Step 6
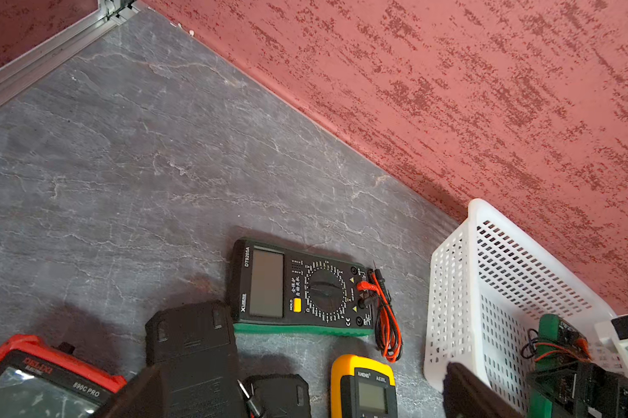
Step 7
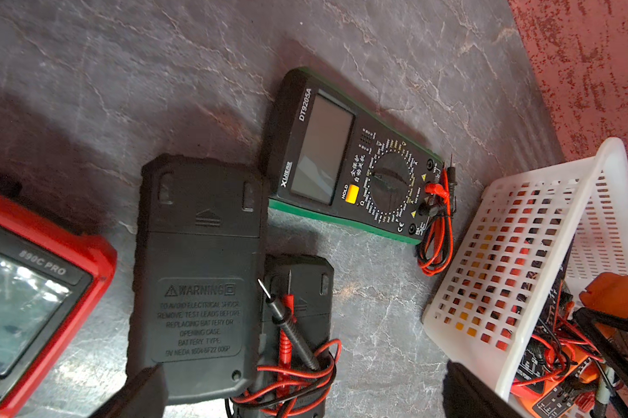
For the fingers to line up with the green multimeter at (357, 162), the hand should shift 4 cm right.
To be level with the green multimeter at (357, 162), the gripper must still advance 14 cm.
